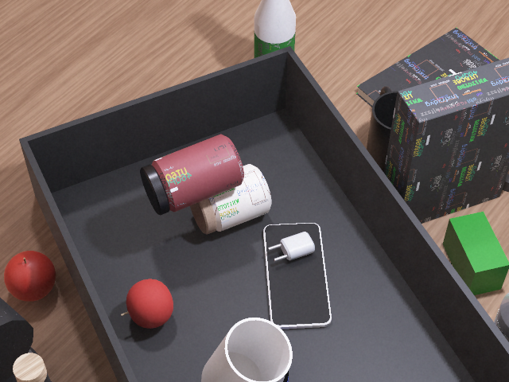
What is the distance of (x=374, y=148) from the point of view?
137.9 cm

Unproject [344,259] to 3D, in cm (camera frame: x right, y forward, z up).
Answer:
(12.0, 130.2, -9.2)

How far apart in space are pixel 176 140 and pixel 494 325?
540 mm

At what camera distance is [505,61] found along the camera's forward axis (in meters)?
1.223

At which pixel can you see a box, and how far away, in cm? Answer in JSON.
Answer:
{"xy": [451, 141], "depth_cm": 121.6}

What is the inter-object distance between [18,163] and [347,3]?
1.983 feet

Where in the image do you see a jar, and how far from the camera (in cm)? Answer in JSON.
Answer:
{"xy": [235, 204], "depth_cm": 128.5}

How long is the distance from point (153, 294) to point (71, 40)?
547 mm

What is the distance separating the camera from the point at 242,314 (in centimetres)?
124.9

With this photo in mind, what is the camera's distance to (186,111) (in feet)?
4.507

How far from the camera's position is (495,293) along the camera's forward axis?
4.179 ft

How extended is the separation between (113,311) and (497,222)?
536 mm

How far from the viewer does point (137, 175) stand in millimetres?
1390

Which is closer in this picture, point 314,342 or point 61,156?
point 314,342

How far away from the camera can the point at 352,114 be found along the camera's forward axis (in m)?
1.469

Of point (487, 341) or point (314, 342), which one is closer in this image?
point (487, 341)

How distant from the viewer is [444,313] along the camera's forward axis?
120.2 cm

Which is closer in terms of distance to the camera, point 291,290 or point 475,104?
point 475,104

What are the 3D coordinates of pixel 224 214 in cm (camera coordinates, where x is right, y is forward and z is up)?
(-3.9, 128.2, -3.1)
